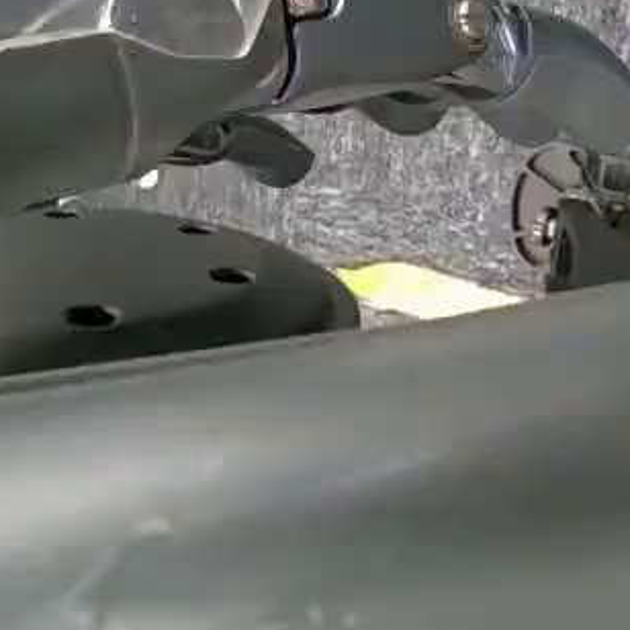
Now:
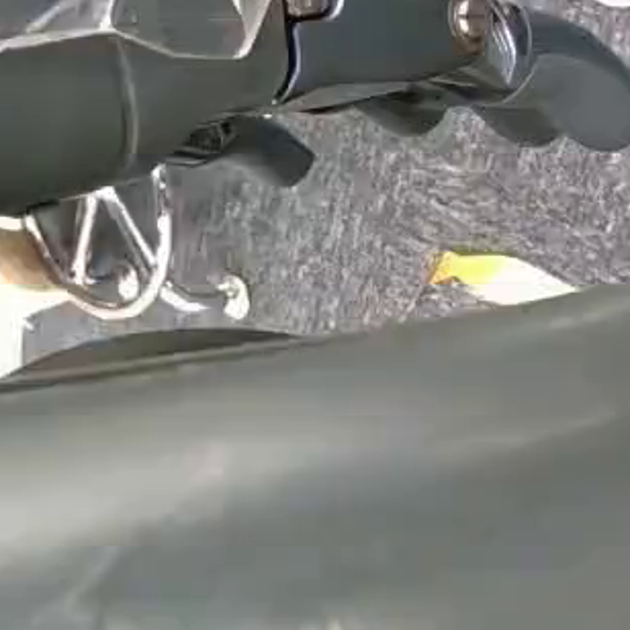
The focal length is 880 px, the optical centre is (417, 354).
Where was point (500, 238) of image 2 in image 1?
[384, 246]
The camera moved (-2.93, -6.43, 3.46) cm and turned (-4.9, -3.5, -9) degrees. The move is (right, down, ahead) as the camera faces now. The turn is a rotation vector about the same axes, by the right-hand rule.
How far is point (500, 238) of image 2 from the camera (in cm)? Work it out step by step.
Same point in image 1: (384, 246)
Lens distortion: small
Corrected for the turn = (384, 246) rotated by (4.9, 3.5, 9) degrees = (461, 169)
Shift in y = 169 − 238 = -69 px
Pixels from centre = 169 − 354 = -185 px
Depth = (focal length × move down − pixels from centre × move ahead) / shift = (880 × (-6.43) − (-185) × 3.46) / (-69) = (-5658.4 − (-640.1)) / (-69) = -5018.3 / (-69) = 72.7 cm
